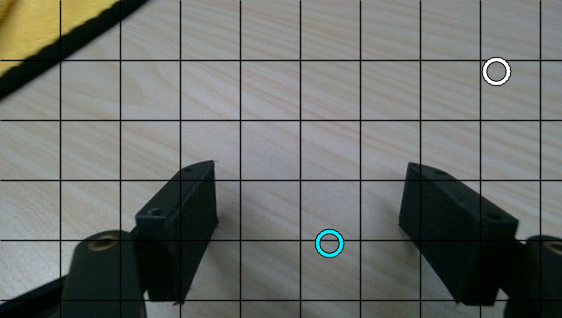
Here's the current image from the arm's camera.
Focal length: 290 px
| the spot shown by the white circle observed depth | 14.7 cm |
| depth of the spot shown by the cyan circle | 10.3 cm |
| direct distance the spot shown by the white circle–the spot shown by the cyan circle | 12.8 cm |
